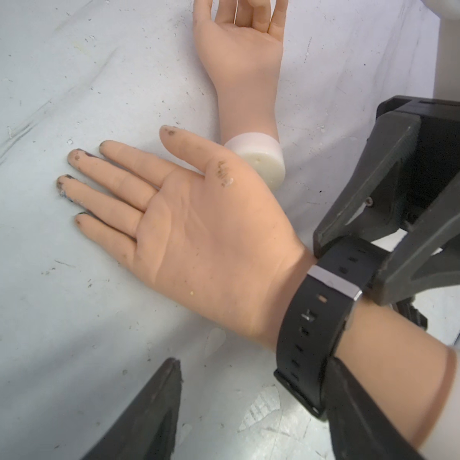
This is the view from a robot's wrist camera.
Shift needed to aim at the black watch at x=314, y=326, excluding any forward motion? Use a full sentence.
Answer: Getting the TCP in line with the black watch at x=314, y=326 takes 2.2 centimetres to the right and 1.4 centimetres up.
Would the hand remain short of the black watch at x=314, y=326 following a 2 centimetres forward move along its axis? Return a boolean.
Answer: false
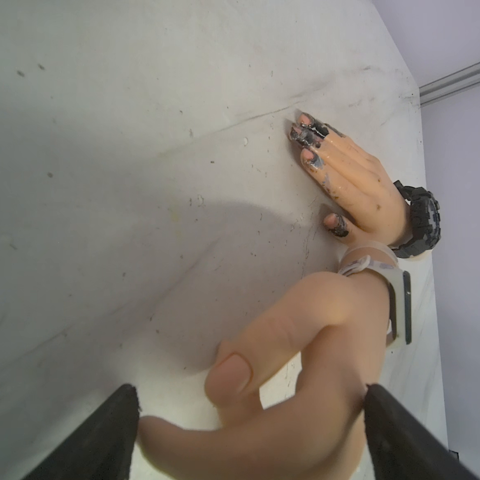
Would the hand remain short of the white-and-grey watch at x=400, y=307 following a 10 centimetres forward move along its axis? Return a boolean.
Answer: false
